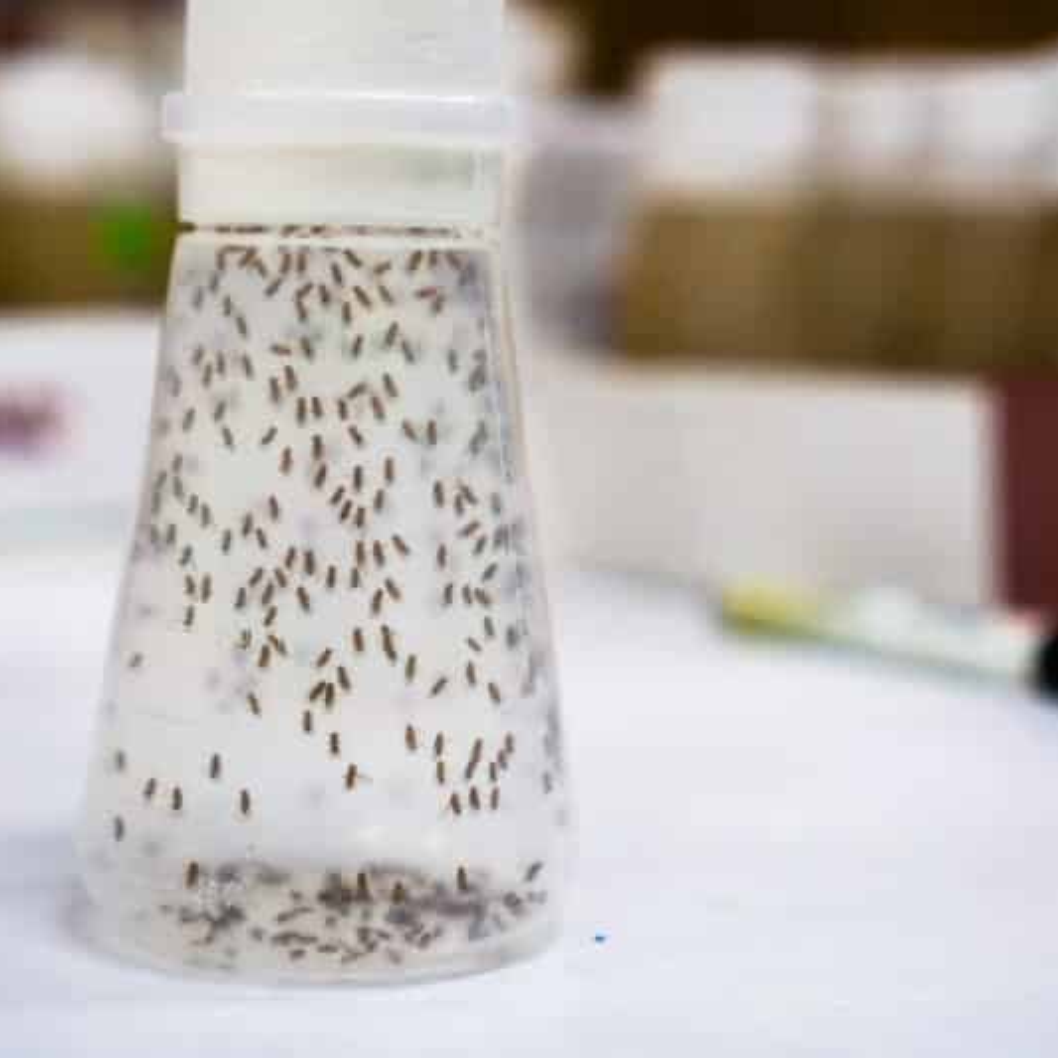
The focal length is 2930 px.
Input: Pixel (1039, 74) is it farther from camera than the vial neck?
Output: Yep
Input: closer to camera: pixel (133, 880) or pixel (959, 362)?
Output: Pixel (133, 880)
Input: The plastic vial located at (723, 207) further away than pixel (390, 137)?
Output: Yep
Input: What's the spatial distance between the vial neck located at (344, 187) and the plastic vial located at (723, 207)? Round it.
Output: 0.27 m
